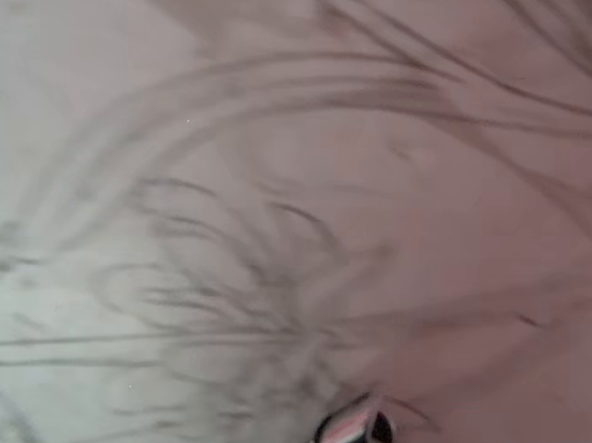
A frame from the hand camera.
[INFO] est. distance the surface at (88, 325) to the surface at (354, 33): 54 mm
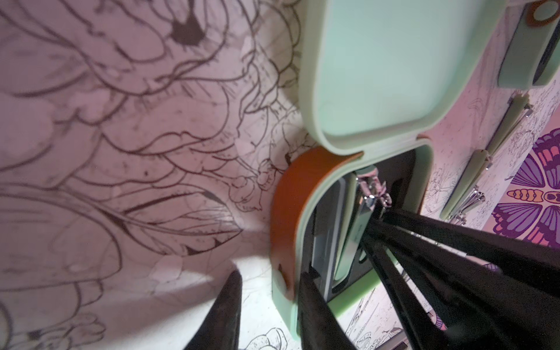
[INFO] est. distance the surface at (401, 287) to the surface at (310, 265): 58 mm
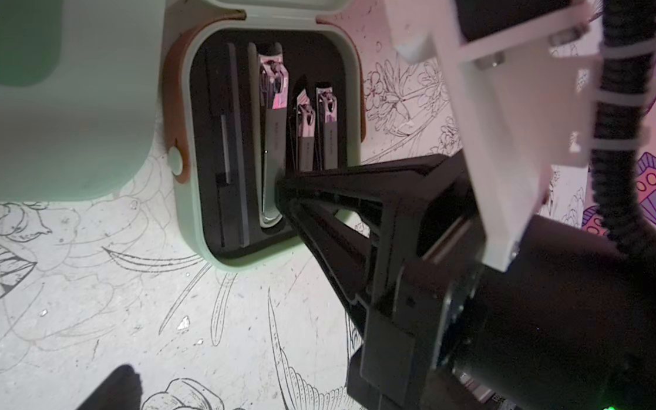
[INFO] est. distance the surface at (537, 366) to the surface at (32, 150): 159 mm
